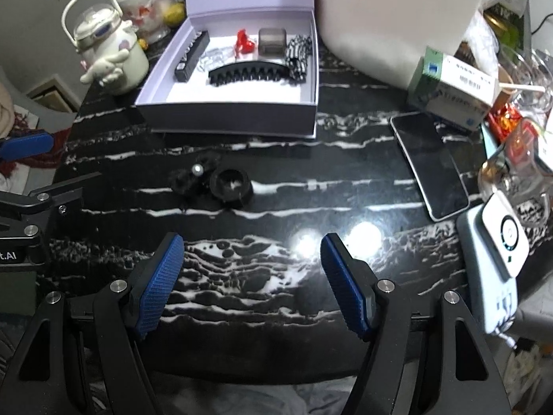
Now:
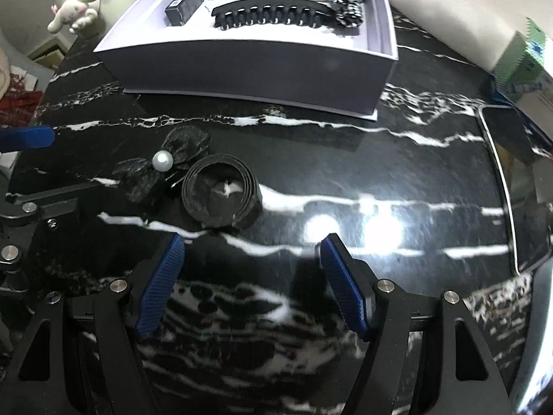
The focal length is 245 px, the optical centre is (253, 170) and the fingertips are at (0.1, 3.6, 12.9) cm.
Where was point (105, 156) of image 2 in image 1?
[145, 175]
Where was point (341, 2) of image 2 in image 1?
[291, 64]
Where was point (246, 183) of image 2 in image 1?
[244, 177]
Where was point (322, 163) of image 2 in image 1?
[284, 165]
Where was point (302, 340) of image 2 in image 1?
[286, 265]
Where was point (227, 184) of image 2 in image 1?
[232, 182]
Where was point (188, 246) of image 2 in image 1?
[213, 220]
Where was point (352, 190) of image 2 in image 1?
[302, 178]
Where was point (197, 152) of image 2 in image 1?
[216, 164]
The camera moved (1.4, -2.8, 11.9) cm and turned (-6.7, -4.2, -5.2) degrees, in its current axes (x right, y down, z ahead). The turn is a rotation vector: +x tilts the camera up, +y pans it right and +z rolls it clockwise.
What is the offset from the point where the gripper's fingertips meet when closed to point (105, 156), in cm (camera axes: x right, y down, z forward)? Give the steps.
Match in image 1: (145, 175)
Lens distortion: too large to triangulate
Depth by eye ≈ 18.5 cm
Right of the camera ≈ -12.8 cm
Down from the camera ≈ -1.2 cm
Offset = (right, down, depth) - fingertips = (-12.8, -1.2, 18.5) - (0.1, 3.6, 12.9) = (-12.9, -4.8, 5.6) cm
If I closed now, would that point be between the fingertips? no
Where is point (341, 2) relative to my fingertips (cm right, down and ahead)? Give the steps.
Match in image 1: (291, 64)
Lens distortion: too large to triangulate
Depth by eye ≈ 16.0 cm
Right of the camera ≈ 7.4 cm
Down from the camera ≈ -14.1 cm
Offset = (right, down, depth) - fingertips = (7.4, -14.1, 16.0) - (0.1, 3.6, 12.9) = (7.3, -17.7, 3.1) cm
If I closed now, would that point be between the fingertips? no
